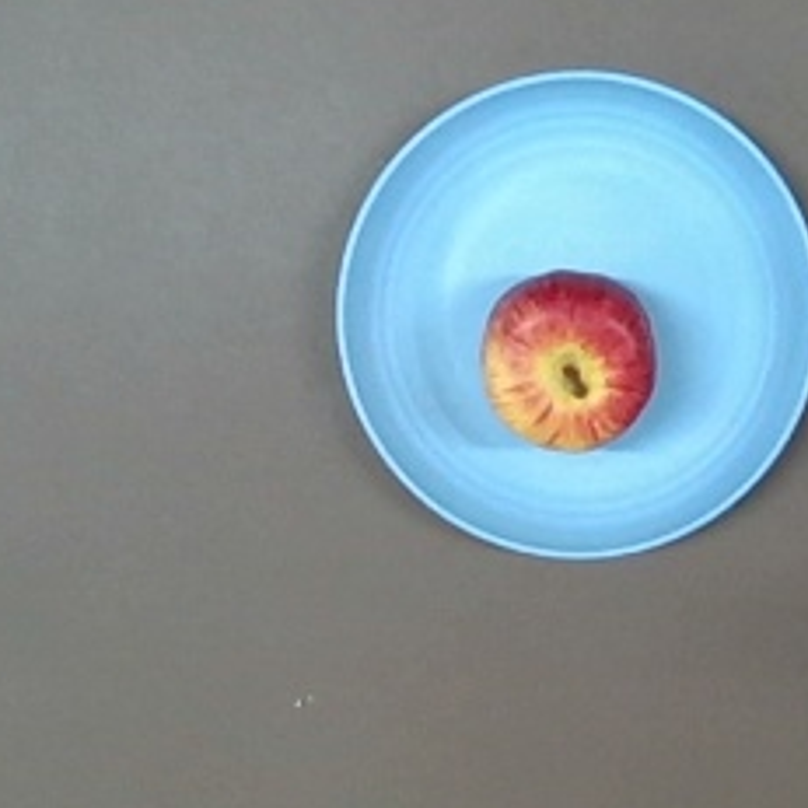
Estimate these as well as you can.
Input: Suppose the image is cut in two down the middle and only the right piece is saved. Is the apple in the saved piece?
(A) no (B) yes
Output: B
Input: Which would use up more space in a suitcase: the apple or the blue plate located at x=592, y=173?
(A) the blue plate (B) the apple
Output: A
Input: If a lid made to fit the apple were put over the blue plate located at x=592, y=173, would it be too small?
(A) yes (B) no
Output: A
